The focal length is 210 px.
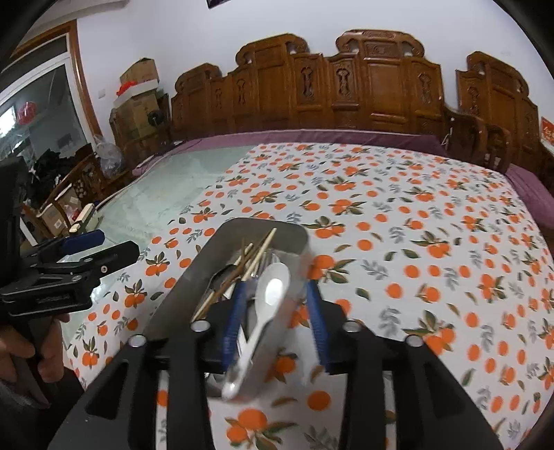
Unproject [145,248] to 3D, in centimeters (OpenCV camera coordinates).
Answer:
(-26.6, 3.0, 37.8)

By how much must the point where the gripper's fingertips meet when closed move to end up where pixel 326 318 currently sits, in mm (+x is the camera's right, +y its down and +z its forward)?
(20, -1, -45)

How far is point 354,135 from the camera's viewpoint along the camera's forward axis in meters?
0.953

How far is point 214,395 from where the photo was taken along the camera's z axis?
0.156 metres

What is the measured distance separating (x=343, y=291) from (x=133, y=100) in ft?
6.887

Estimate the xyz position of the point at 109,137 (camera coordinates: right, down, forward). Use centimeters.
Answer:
(-164.5, -95.4, 147.6)

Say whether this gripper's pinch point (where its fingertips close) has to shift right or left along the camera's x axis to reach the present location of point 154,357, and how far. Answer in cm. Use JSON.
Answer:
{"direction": "left", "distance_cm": 4.8}

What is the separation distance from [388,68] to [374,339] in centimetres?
132.6

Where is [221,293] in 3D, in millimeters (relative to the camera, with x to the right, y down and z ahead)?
(-62, 67, 231)

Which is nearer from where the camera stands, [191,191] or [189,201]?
[189,201]

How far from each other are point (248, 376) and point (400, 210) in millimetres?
331

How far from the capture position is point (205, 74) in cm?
127.2

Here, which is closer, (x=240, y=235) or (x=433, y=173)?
(x=240, y=235)

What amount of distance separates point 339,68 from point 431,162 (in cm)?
90.1

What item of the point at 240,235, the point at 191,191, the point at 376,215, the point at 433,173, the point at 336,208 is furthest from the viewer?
the point at 191,191

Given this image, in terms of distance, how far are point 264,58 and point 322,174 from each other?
1.197 meters

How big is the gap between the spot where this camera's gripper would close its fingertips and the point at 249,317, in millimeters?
112

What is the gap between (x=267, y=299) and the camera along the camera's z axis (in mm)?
213

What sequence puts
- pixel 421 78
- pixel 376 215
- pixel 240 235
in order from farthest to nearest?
pixel 421 78, pixel 376 215, pixel 240 235

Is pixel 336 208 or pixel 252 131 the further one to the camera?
pixel 252 131

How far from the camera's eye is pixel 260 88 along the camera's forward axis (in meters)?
1.178

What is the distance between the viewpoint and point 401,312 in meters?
0.194

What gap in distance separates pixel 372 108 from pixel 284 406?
50.55 inches

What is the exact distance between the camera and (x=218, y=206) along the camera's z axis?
0.427 m

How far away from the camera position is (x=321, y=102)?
1.067 metres

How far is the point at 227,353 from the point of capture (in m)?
0.069

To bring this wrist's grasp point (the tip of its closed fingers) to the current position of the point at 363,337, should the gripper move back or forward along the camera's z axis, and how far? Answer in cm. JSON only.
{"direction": "back", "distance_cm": 6.0}
